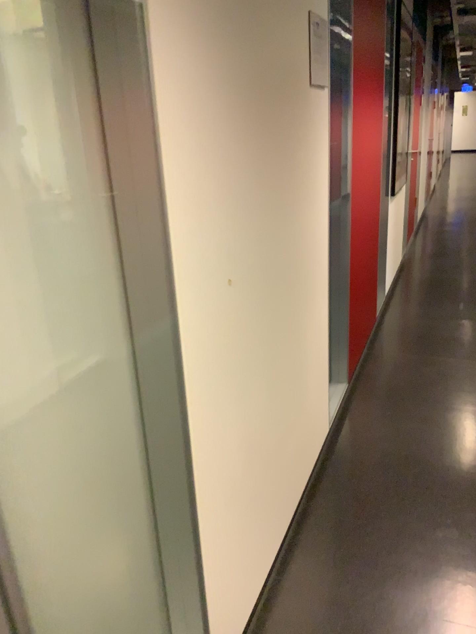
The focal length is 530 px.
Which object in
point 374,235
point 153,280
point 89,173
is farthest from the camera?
point 374,235

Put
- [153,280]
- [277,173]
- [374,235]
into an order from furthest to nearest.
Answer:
[374,235] > [277,173] > [153,280]

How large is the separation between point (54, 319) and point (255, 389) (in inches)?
28.5

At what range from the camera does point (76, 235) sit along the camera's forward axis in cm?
87

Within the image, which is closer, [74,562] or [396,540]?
[74,562]

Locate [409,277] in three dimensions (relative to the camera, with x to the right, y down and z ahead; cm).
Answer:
(158, -30, 488)

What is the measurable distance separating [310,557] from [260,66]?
152 cm

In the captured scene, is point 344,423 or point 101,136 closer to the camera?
point 101,136

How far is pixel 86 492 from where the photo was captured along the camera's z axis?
94 cm

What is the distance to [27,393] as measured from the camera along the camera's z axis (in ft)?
2.57

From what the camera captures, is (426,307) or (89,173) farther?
(426,307)

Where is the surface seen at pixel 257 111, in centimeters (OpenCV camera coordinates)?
(5, -49, 131)

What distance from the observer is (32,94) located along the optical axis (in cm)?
75

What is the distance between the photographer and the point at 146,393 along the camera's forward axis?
3.48 feet

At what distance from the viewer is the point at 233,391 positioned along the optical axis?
1278mm

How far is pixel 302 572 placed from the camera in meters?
1.73

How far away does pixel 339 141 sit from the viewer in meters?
2.19

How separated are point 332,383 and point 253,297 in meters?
1.17

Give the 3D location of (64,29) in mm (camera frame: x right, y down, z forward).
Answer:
(-261, -425, 804)

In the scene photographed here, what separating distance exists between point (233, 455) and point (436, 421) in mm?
1575

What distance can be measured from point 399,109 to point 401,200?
2.62ft

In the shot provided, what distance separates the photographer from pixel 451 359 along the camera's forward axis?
10.5 ft

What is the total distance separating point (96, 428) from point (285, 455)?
933 millimetres
